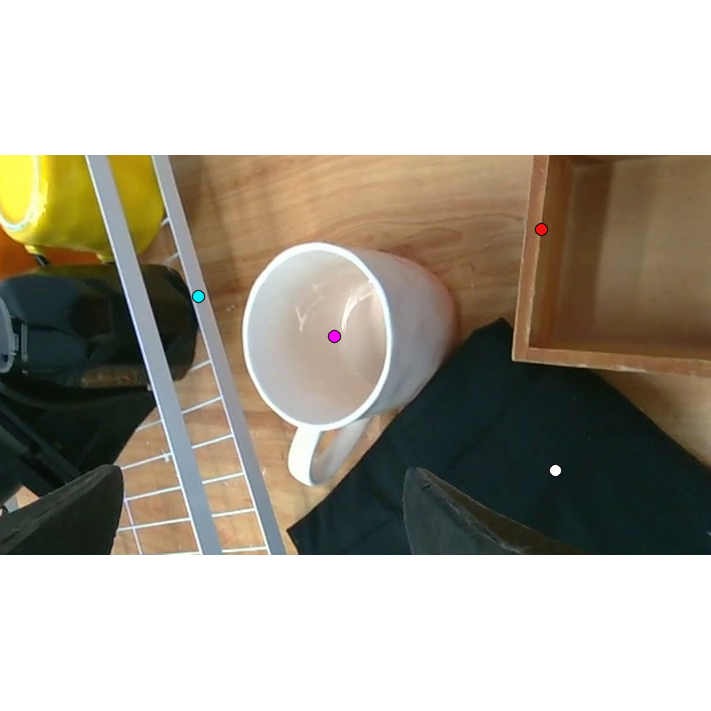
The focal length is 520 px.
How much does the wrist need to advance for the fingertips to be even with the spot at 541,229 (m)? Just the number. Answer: 0.115
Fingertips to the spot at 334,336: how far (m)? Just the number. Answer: 0.191
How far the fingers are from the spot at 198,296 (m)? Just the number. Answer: 0.223
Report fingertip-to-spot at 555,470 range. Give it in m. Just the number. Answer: 0.156
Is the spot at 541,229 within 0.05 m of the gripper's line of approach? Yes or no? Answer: no
